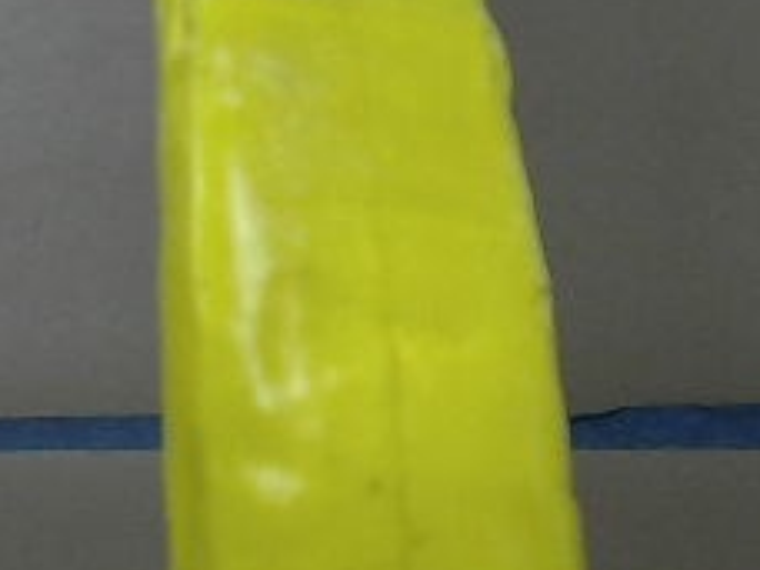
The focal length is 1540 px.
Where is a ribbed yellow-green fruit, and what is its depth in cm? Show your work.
Location: (371, 491)
Opposite edges: (166, 364), (555, 346)
Size in pixels = √((555 - 166)² + (364 - 346)²) = 389 px
True size ≈ 2.6 cm
Depth = focal length × true size / size in pixels = 1540 × 2.6 / 389 = 10.3 cm
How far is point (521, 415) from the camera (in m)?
0.100
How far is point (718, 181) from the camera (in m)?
0.362
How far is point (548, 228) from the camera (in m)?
0.382
